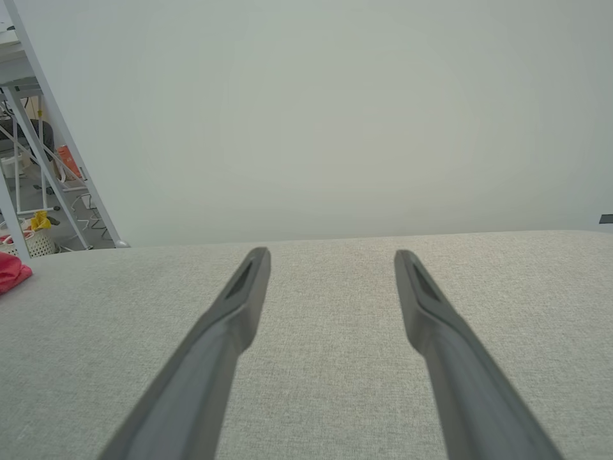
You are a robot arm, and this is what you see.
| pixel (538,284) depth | 326 mm. |
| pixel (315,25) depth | 527 mm. |
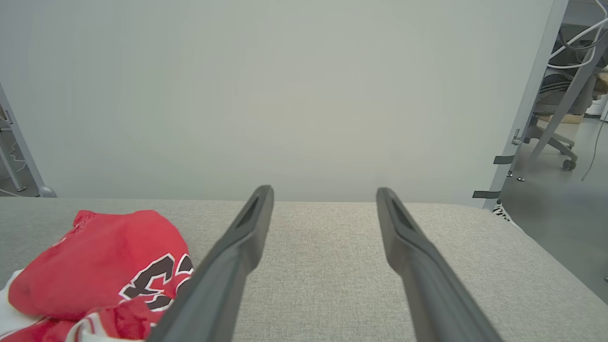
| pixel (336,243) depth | 332 mm. |
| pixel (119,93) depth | 584 mm. |
